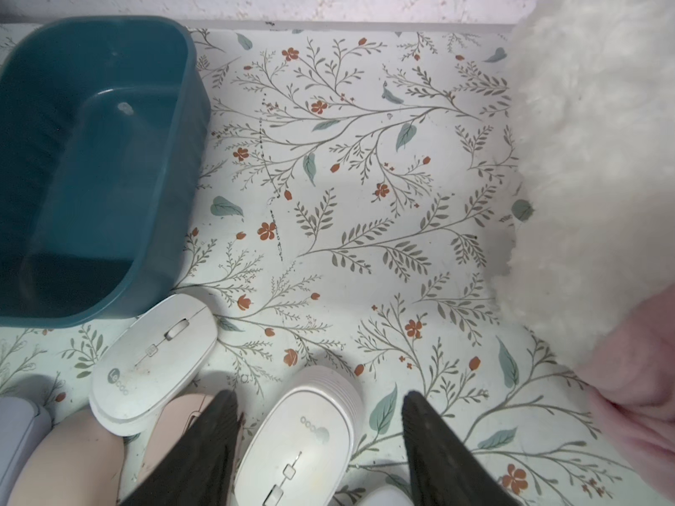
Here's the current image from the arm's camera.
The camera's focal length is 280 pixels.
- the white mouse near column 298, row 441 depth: 17.7 centimeters
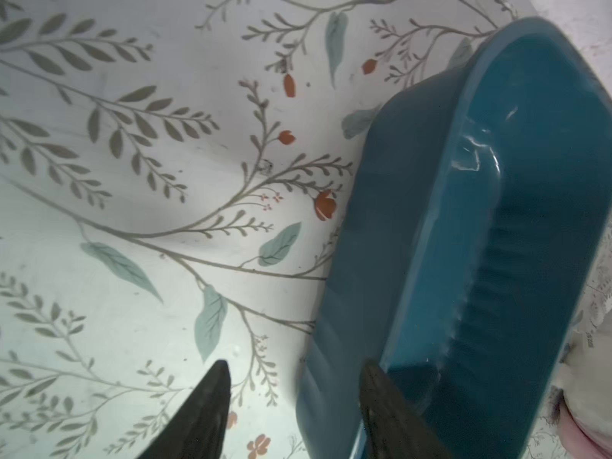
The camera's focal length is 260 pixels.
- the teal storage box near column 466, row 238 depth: 20.8 centimeters
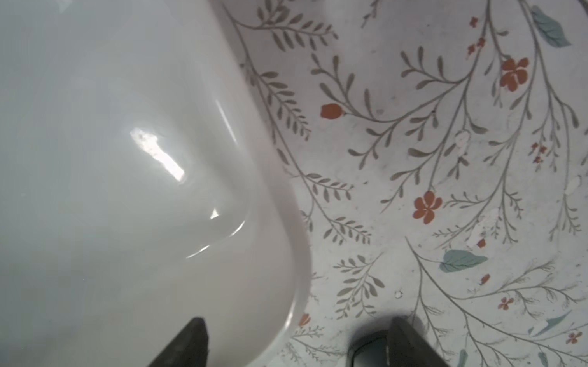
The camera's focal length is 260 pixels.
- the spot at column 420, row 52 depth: 11.9 centimeters
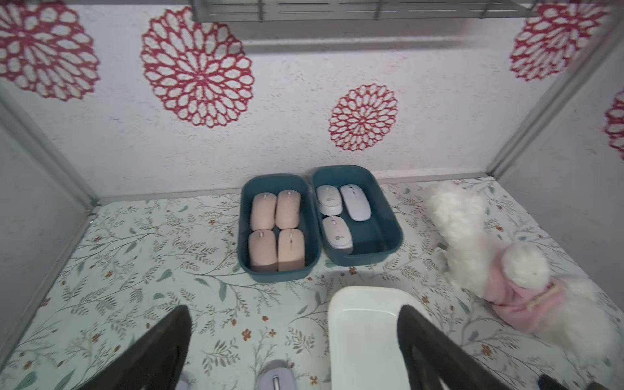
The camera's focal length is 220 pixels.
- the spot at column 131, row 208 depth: 56.6 centimeters
